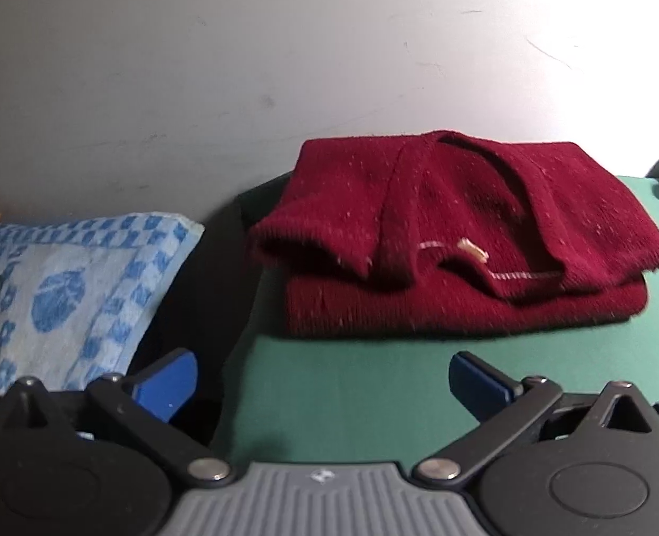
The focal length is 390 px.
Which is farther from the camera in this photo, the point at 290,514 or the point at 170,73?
the point at 170,73

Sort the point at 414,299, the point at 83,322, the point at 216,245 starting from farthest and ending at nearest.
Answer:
1. the point at 216,245
2. the point at 83,322
3. the point at 414,299

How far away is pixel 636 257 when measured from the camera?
222 millimetres

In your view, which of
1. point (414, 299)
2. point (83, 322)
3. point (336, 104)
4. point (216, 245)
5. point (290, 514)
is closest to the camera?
point (290, 514)

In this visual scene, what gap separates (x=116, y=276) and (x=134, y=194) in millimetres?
147

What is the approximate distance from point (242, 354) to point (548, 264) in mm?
221

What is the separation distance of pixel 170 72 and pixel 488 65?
12.22 inches

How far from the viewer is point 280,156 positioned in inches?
15.93

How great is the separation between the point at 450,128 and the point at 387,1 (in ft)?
0.46

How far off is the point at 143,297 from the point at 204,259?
0.18m

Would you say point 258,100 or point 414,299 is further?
point 258,100

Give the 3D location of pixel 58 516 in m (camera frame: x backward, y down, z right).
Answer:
(-0.040, 0.038, -0.041)

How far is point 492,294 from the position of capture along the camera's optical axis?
241 millimetres

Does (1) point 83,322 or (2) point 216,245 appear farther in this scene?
(2) point 216,245

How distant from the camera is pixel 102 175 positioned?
1.405ft

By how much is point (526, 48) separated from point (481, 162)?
13.2 cm

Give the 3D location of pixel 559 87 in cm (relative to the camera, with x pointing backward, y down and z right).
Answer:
(-31.7, -17.8, 23.0)

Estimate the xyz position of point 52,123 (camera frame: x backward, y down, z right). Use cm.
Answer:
(-37.6, -17.5, -34.1)

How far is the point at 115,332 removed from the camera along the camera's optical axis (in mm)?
298

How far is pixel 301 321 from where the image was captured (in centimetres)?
25.2

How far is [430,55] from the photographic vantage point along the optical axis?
0.32 m

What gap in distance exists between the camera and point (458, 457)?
0.07 meters

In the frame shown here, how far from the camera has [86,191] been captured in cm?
44.5
